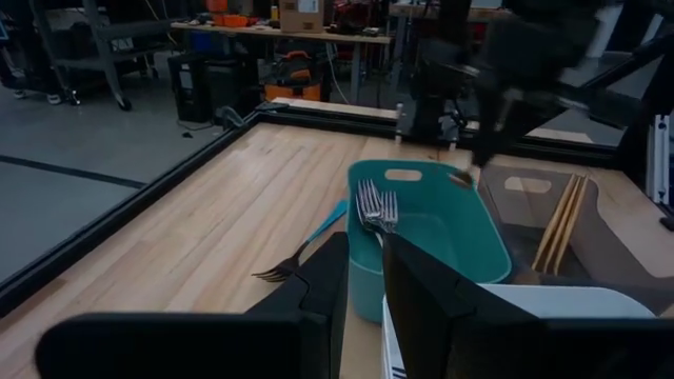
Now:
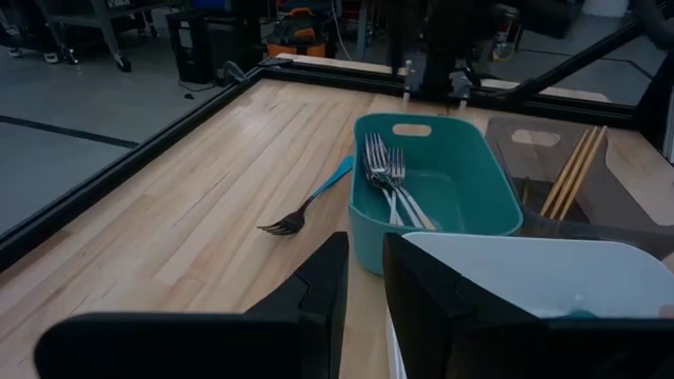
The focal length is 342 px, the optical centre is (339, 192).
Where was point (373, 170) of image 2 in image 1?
[366, 214]
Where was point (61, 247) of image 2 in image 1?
[56, 297]
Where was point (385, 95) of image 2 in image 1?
[378, 137]
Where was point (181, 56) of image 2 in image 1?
[181, 96]
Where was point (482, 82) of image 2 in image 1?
[470, 124]
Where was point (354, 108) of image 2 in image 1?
[348, 151]
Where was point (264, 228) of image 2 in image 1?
[259, 276]
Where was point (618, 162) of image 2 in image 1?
[605, 201]
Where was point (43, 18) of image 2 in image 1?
[49, 61]
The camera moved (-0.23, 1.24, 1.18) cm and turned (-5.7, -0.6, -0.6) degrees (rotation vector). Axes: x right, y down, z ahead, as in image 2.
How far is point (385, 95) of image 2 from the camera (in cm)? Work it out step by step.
Same point in image 1: (378, 137)
Lens distortion: small
With the camera's turn undone = (378, 137) rotated by (5.7, 0.6, 0.6) degrees = (383, 102)
Shift in y = 102 - 95 = 7 px, too small to triangulate
Estimated depth ~ 68.5 cm
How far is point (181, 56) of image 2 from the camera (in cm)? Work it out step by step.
Same point in image 1: (181, 96)
Lens distortion: small
With the camera's turn undone = (181, 96) rotated by (5.7, 0.6, 0.6) degrees = (181, 57)
Shift in y = 57 - 56 = 1 px, too small to triangulate
Estimated depth ~ 292.8 cm
